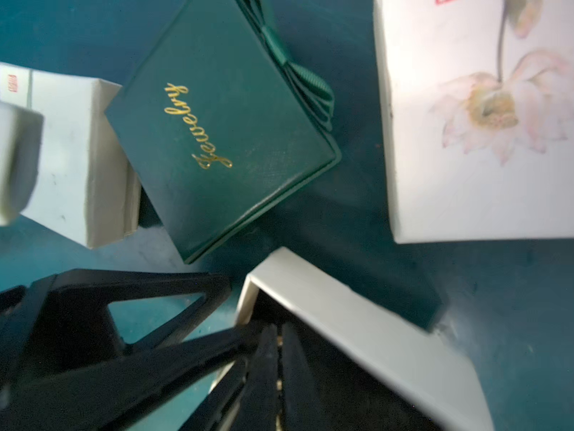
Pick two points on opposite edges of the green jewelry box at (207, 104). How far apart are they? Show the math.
Real size ~ 8.6 cm
Edges: (161, 36), (276, 203)
Size in the image = sqrt((276 - 161)**2 + (203 - 36)**2) = 203 px
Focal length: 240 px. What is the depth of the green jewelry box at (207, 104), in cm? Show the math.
Depth = focal length * real size / size in the image = 240 * 8.6 / 203 = 10.2 cm
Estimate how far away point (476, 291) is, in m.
0.10
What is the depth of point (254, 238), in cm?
13.8
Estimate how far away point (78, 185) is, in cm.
13.4
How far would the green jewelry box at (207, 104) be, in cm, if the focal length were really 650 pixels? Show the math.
Depth = focal length * real size / size in the image = 650 * 8.6 / 203 = 27.5 cm
